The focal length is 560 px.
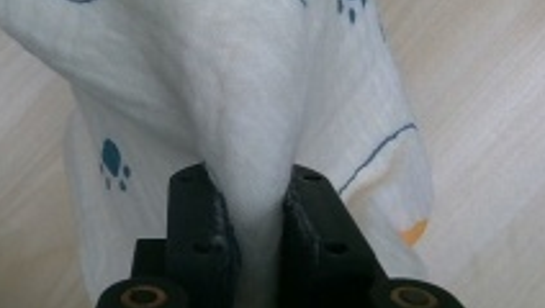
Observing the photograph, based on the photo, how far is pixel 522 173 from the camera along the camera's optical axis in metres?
0.247

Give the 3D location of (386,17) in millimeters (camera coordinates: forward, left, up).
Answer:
(239, -46, 56)

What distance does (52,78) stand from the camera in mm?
227

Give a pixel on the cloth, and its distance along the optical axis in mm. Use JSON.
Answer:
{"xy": [217, 85], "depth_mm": 90}

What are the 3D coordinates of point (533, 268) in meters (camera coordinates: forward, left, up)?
(0.250, -0.108, -0.049)

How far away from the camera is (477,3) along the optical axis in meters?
0.243

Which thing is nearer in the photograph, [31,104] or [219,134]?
[219,134]

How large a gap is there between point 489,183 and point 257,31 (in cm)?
18.3

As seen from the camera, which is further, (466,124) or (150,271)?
(466,124)

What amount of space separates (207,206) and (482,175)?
0.183 meters

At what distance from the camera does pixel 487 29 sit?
0.244 metres

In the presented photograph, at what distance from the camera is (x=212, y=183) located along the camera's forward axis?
3.86 inches

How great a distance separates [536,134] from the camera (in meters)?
0.247

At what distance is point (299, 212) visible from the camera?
0.091m

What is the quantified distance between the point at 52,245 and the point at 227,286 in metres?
0.176

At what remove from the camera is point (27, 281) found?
23.0 cm
